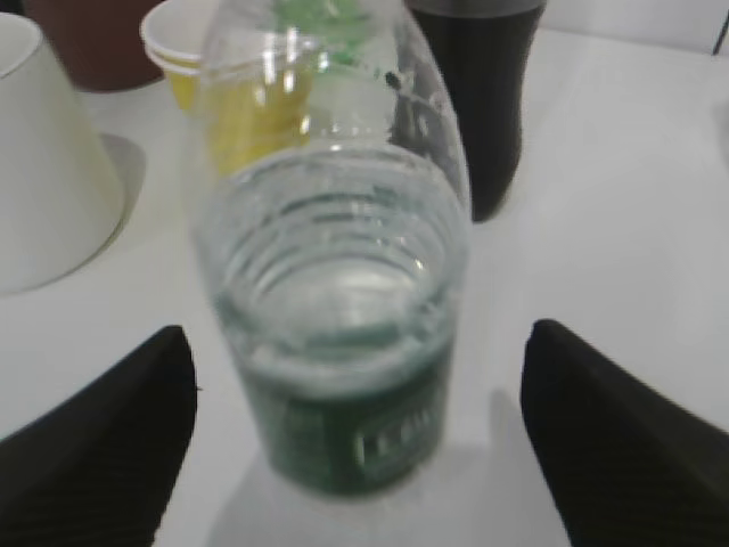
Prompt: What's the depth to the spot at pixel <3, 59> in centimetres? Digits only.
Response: 24

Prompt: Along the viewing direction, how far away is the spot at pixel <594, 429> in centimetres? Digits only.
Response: 9

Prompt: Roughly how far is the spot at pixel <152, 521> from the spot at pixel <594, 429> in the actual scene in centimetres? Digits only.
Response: 8

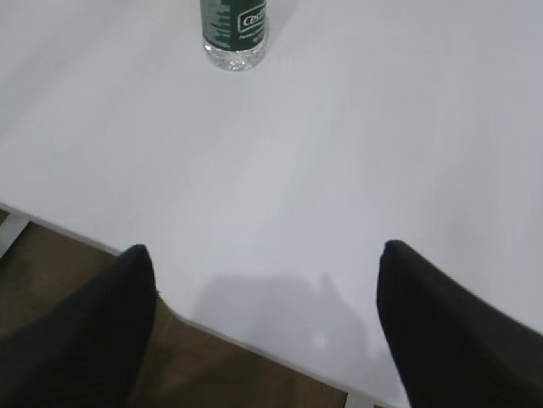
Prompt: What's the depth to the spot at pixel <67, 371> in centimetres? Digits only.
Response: 7

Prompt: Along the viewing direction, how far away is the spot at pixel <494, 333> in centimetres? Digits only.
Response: 7

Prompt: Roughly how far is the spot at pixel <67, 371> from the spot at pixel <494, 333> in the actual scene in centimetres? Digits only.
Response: 7

